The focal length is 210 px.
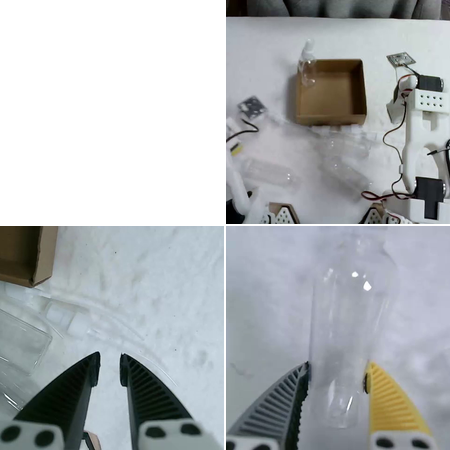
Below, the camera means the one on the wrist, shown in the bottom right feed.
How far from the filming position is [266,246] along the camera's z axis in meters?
0.149

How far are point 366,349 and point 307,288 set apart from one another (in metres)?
0.061

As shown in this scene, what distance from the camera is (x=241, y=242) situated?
0.493 ft

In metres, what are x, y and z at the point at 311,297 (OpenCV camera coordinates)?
(-0.019, -0.030, 0.152)

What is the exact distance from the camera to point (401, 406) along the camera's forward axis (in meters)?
0.097

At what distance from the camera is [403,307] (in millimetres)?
142

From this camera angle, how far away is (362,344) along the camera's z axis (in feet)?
0.484

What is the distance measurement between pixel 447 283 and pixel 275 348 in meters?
0.132

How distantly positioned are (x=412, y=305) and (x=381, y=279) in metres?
0.027

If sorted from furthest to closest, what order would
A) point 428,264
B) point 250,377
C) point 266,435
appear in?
1. point 250,377
2. point 428,264
3. point 266,435

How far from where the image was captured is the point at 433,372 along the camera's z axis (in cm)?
14.9

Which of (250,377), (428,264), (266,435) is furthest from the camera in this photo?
(250,377)

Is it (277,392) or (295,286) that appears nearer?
(277,392)

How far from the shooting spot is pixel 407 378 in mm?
154

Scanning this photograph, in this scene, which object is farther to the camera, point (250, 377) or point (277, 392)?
point (250, 377)

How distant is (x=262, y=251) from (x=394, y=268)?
9.3 cm

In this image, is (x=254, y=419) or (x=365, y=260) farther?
(x=365, y=260)

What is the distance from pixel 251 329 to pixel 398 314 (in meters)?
0.114

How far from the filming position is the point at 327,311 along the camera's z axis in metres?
0.145

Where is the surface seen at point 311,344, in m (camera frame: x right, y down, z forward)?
(-0.021, 0.005, 0.160)

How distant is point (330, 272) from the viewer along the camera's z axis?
0.454 ft

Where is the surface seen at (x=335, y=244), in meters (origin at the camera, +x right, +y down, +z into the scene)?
(-0.002, -0.062, 0.141)
